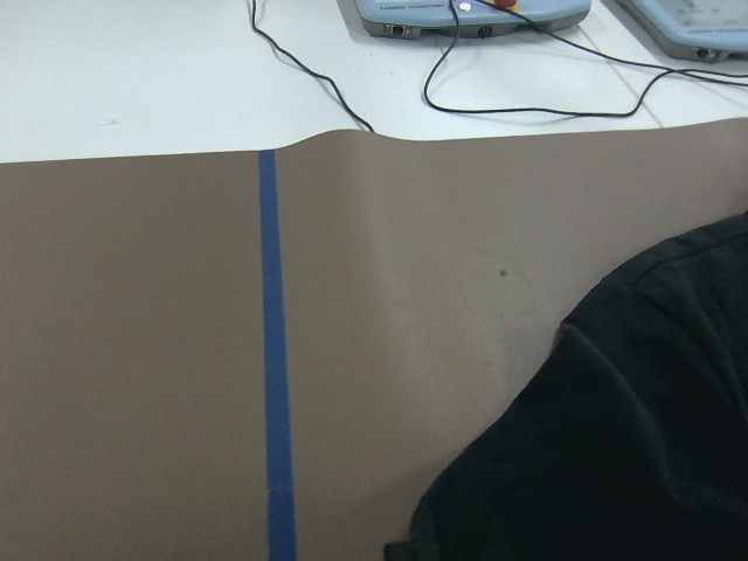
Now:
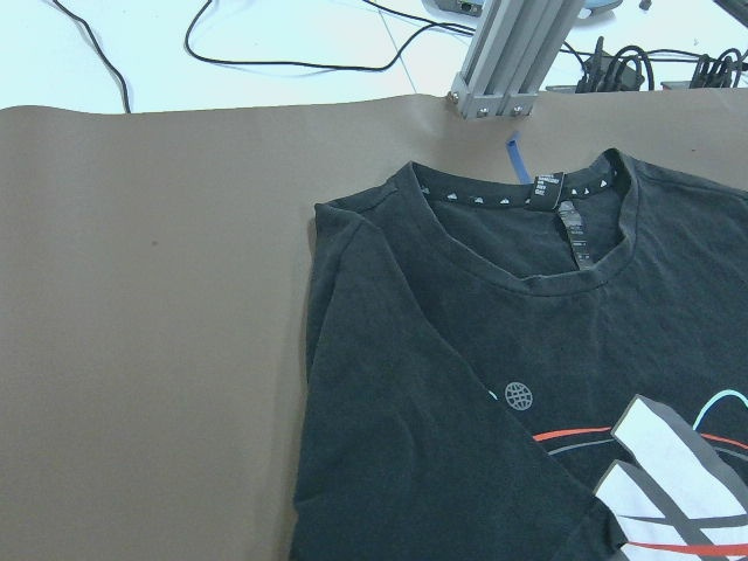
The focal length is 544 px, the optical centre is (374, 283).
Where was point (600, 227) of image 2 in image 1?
out of view
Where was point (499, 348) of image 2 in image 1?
out of view
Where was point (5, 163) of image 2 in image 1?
[326, 186]
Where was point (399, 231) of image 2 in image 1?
out of view
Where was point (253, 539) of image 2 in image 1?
out of view
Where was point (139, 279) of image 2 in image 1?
[498, 311]
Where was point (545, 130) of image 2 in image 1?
out of view
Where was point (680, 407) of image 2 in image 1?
out of view
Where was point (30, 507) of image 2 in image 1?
out of view
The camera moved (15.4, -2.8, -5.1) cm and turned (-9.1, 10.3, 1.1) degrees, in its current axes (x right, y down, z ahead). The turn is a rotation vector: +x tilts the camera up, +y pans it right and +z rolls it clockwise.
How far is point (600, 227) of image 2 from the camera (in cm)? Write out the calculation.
In image 1: out of view, so can't triangulate
Estimated depth ≈ 41.9 cm
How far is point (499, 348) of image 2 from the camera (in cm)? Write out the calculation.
In image 1: out of view, so can't triangulate
Estimated depth ≈ 34.5 cm
